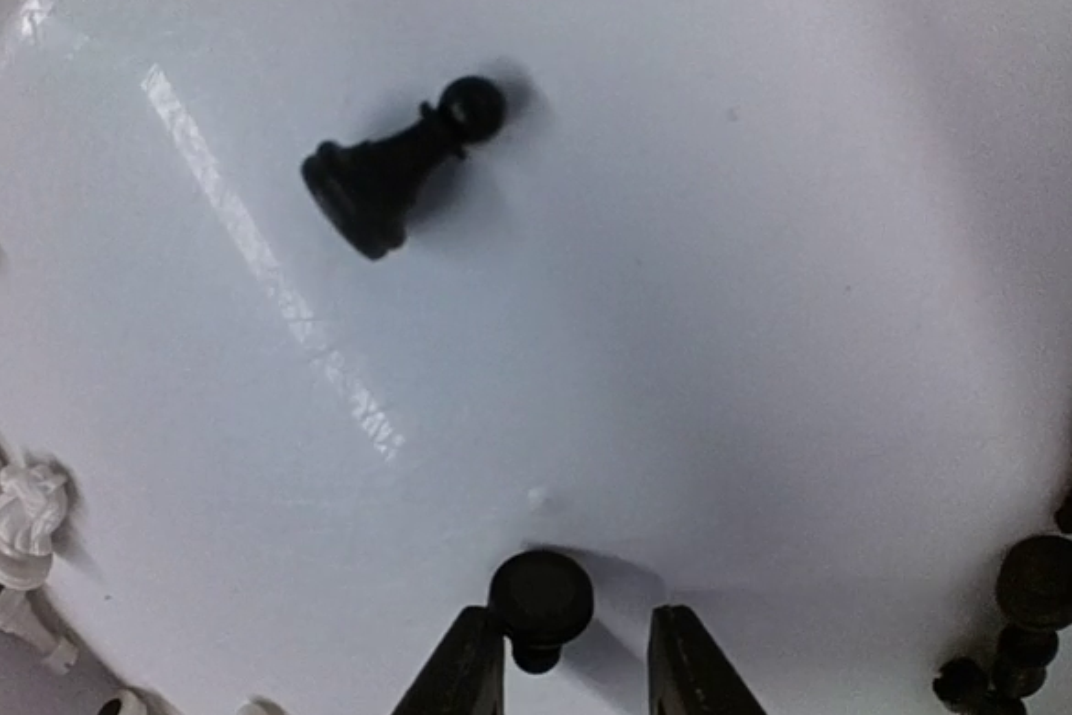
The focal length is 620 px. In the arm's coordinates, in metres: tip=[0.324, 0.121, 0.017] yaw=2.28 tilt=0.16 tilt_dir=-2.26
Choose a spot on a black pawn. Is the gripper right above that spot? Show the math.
Black pawn: at (363, 186)
Where the gripper would land: (576, 638)
Gap right in the image ≈ -0.022 m
Gap up in the image ≈ 0.073 m
Image right, in the arm's axes = (cos(yaw), sin(yaw)) = (cos(2.28), sin(2.28)) = (-0.651, 0.759)
Image up, in the arm's axes = (-sin(yaw), cos(yaw)) = (-0.759, -0.651)
Move = gap right × image right + gap up × image up = -0.022 × (-0.651, 0.759) + 0.073 × (-0.759, -0.651) = (-0.041, -0.064) m
Target = tip + move = (0.324, 0.121) + (-0.041, -0.064) = (0.283, 0.057) m
Distance to move = √((-0.041)² + (-0.064)²) = 0.076 m
Lined up (within 0.02 m)? 0.076 ≥ 0.02, so no
